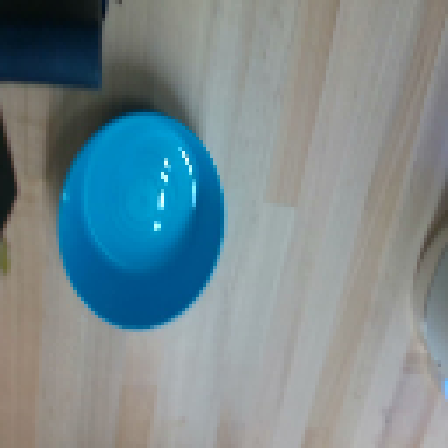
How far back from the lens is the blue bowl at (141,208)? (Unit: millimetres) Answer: 364
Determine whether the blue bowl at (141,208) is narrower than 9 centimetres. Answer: no
